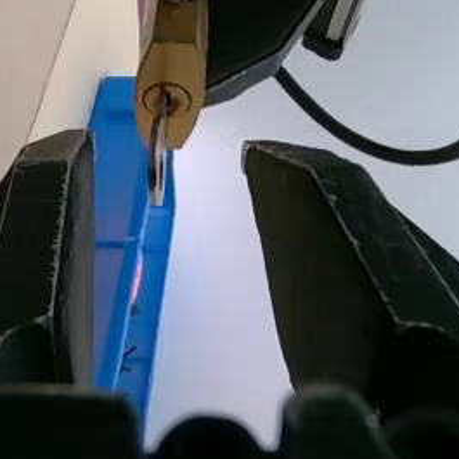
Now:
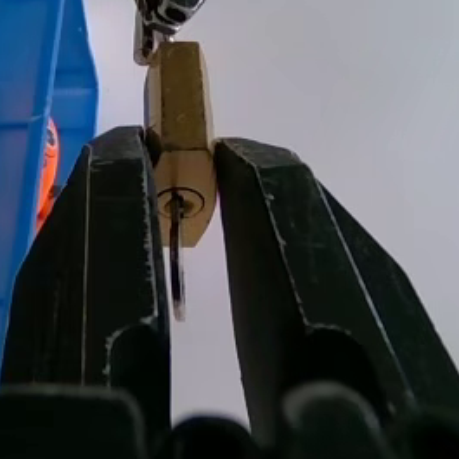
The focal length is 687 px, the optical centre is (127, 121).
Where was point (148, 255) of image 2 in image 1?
on the gripper
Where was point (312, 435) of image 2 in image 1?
on the gripper
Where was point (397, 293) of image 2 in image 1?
on the gripper
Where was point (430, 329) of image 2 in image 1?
on the gripper
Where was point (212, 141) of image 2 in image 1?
on the gripper
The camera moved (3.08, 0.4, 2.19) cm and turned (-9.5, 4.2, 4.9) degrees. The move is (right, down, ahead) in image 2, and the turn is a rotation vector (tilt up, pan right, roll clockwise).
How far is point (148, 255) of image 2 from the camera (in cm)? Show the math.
In image 1: it moves with the camera, so can't triangulate
Depth by eye: about 6.7 cm
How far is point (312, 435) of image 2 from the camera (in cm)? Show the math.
In image 1: it moves with the camera, so can't triangulate
Depth by eye: about 5.6 cm
